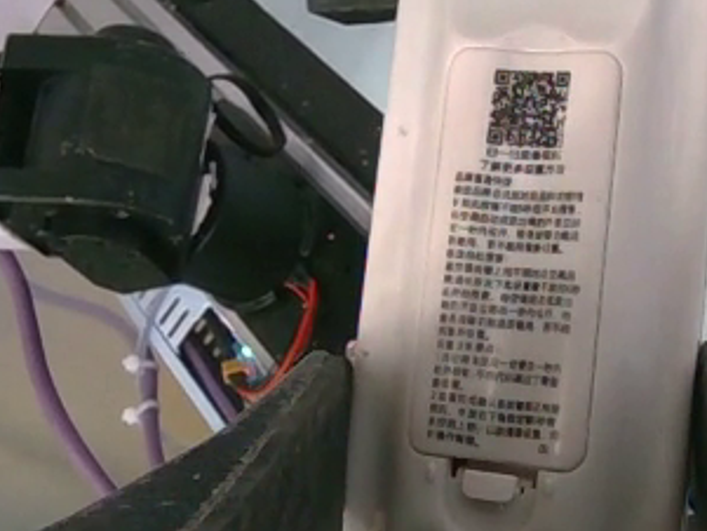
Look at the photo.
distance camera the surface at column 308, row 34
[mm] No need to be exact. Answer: 539 mm
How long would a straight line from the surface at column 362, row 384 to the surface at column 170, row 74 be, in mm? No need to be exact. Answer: 280 mm
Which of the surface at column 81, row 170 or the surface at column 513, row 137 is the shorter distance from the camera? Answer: the surface at column 513, row 137
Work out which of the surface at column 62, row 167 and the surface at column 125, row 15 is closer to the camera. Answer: the surface at column 62, row 167
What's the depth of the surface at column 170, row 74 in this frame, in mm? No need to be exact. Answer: 393 mm
